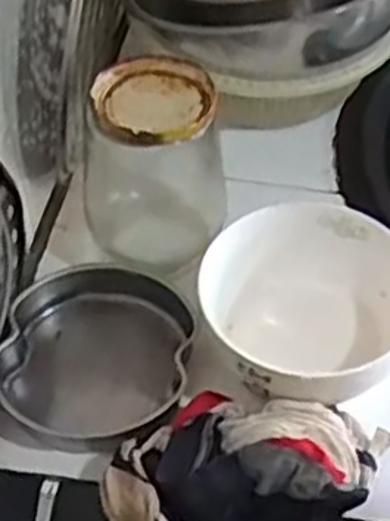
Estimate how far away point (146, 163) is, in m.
0.628
